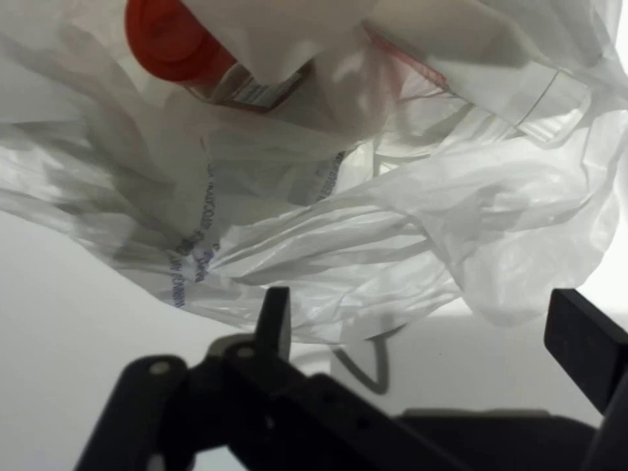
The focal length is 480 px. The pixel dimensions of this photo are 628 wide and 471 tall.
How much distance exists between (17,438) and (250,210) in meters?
0.337

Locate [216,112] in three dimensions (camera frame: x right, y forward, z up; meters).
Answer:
(-0.052, 0.257, 0.065)

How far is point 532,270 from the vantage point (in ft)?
0.844

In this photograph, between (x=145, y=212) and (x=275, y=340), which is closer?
(x=275, y=340)

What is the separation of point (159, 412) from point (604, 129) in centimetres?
22.7

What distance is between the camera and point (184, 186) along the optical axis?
24.0 cm

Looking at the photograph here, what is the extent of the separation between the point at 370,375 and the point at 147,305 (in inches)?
6.62

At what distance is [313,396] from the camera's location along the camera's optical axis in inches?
3.60

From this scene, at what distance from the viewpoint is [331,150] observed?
0.870 feet

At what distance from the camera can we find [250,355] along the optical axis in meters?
0.114

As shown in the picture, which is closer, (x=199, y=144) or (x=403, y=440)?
(x=403, y=440)

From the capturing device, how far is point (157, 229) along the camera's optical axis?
0.764ft

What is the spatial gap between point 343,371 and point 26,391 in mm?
273

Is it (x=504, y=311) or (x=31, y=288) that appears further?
(x=31, y=288)

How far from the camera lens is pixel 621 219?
251 millimetres

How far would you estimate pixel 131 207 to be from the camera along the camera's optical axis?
0.753 ft

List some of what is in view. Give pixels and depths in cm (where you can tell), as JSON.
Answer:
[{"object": "red-capped bottle", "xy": [190, 55], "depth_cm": 19.5}, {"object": "clear container", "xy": [554, 102]}, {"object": "thin red strip", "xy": [409, 58]}]

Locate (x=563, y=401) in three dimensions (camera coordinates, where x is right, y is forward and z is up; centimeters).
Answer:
(14.8, 27.9, -9.8)
